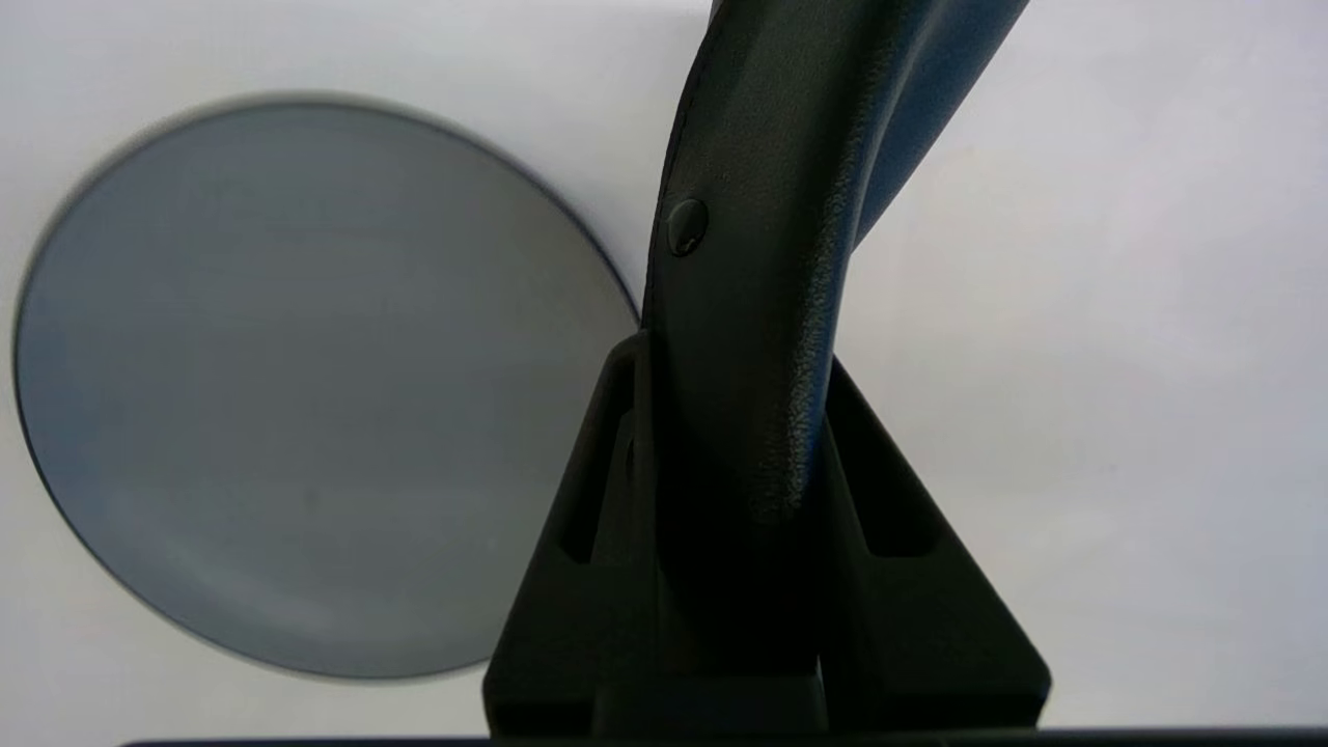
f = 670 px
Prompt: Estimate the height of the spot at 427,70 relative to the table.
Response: 0.0 centimetres.

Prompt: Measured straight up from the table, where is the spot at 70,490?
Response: 1.9 centimetres.

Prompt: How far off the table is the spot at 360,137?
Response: 2.0 centimetres.

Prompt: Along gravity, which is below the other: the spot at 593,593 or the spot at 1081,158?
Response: The spot at 1081,158.

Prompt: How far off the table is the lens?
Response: 25.9 centimetres.

